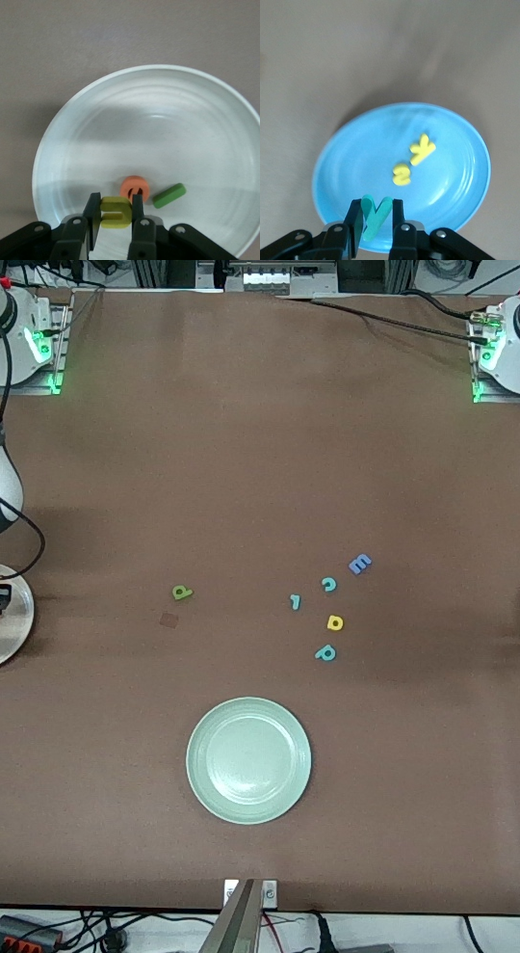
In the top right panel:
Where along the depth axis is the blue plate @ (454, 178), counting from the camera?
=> 10.1 inches
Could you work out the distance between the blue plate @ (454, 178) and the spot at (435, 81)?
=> 4.8 inches
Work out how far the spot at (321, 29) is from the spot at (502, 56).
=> 7.0 inches
